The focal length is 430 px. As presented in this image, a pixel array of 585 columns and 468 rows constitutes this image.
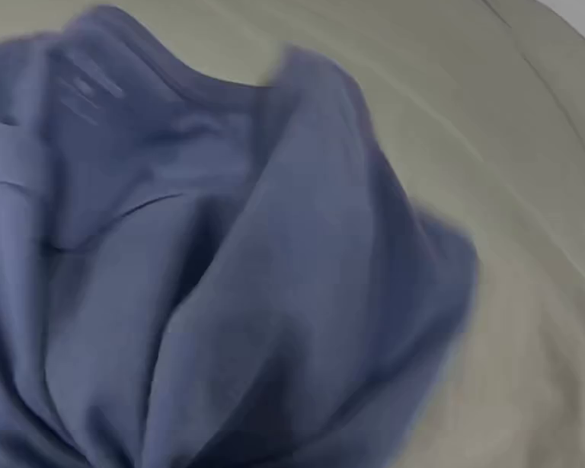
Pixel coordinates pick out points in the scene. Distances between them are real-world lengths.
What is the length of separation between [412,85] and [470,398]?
6.82 inches

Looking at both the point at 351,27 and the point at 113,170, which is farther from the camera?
the point at 351,27

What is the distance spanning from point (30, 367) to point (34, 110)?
0.323 ft

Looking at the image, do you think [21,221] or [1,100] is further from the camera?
[1,100]

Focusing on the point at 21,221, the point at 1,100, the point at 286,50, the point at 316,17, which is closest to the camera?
the point at 21,221

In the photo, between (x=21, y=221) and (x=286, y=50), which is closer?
(x=21, y=221)

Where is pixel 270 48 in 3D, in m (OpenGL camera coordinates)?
(-0.006, 0.097, -0.218)

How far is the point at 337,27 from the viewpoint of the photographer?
0.858 feet

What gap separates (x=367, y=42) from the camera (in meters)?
0.261

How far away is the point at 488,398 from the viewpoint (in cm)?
15.2

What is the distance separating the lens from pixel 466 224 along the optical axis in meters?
0.193

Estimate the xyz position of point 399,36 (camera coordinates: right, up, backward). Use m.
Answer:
(0.082, 0.136, -0.287)

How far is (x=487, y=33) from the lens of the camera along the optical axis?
1.276 ft

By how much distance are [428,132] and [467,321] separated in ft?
0.336

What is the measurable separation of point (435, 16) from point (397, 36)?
0.100 meters

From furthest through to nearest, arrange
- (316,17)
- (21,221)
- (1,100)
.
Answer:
(316,17) → (1,100) → (21,221)

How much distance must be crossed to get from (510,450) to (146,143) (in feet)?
0.603

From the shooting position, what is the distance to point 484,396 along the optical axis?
15.2 centimetres

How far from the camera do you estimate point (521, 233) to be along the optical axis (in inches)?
8.19

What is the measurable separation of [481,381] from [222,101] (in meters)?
0.149

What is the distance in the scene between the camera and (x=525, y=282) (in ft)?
0.623

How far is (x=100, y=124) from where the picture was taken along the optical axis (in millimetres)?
152

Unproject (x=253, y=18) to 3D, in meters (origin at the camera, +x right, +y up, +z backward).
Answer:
(-0.015, 0.124, -0.234)
